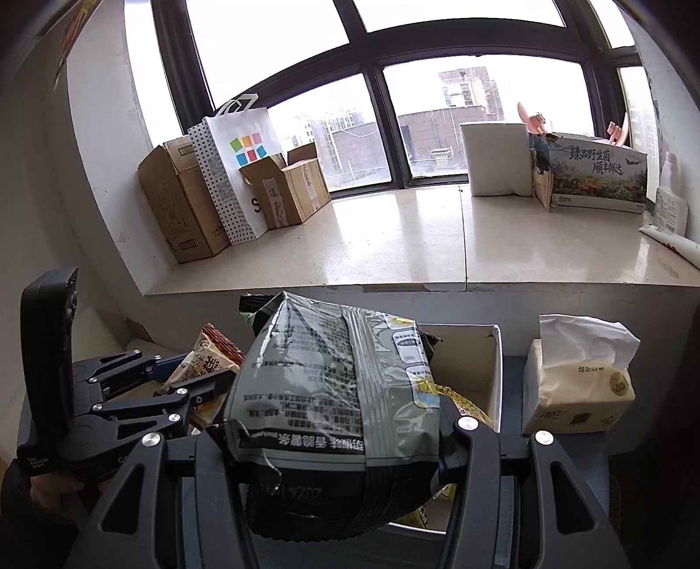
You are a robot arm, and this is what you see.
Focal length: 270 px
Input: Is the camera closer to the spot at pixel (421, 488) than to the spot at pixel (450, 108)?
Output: yes
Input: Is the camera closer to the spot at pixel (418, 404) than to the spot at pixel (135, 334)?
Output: yes
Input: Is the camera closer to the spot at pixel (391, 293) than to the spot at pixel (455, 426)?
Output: no
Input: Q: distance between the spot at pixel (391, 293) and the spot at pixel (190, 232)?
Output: about 26.6 inches
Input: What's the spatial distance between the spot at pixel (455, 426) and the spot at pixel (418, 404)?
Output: about 0.6 inches
